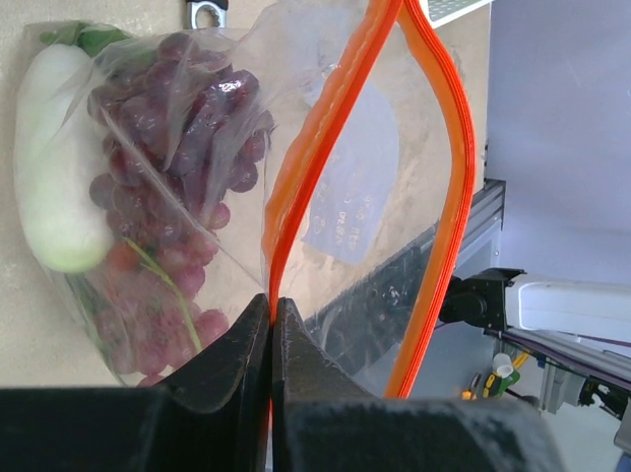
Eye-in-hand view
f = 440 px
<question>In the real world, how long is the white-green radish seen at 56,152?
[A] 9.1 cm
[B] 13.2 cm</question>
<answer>B</answer>
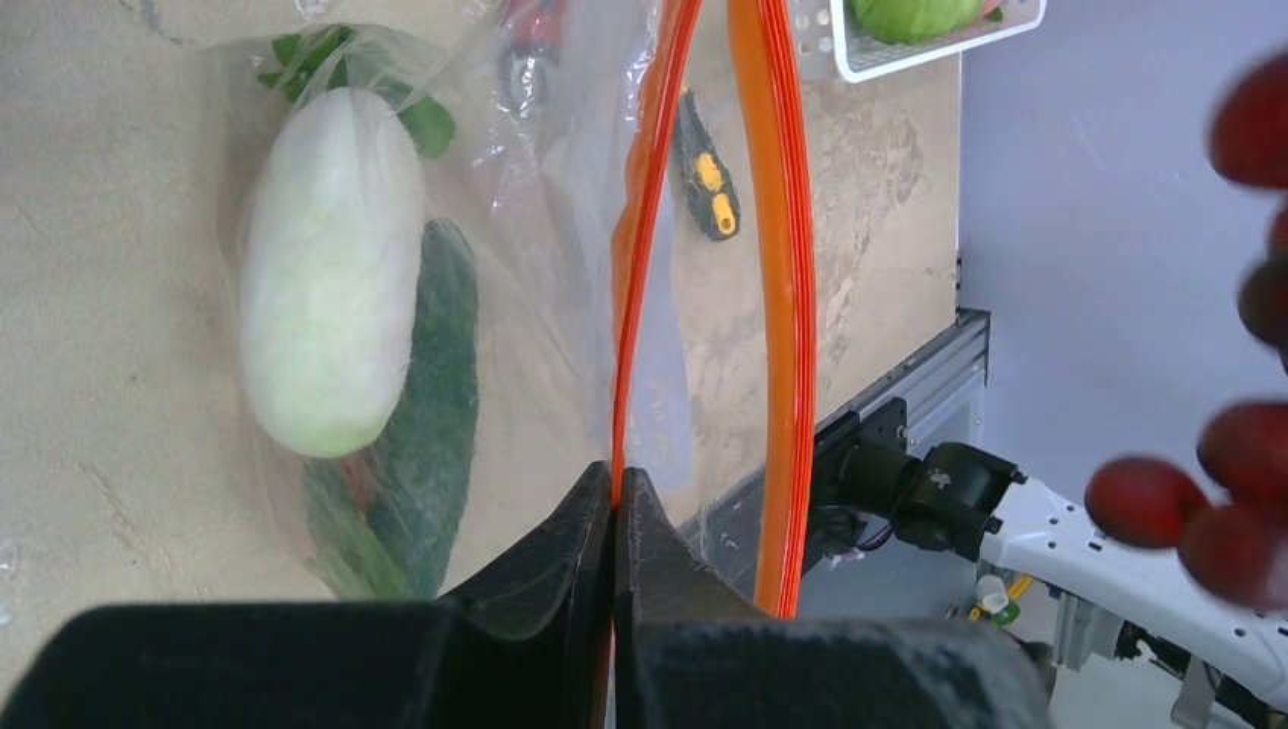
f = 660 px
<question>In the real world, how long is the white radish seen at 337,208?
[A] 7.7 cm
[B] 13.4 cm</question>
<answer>B</answer>
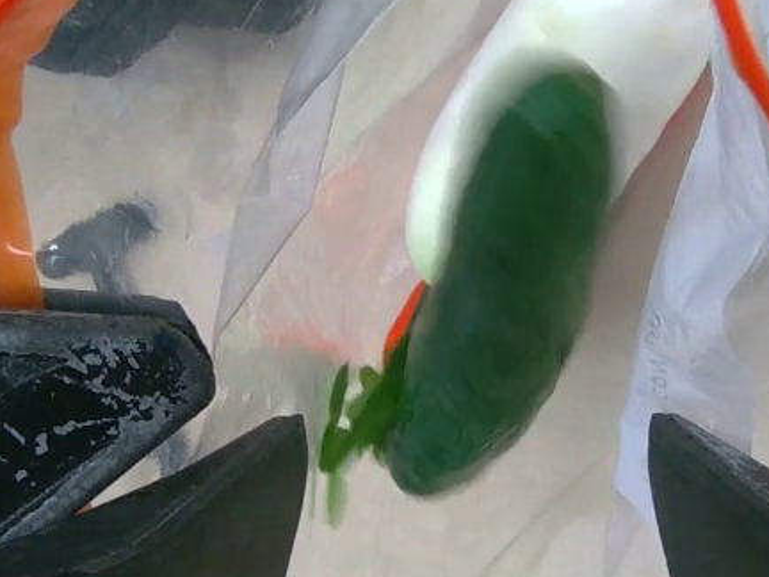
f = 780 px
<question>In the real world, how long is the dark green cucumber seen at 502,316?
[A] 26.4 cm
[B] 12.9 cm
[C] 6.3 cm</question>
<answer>B</answer>
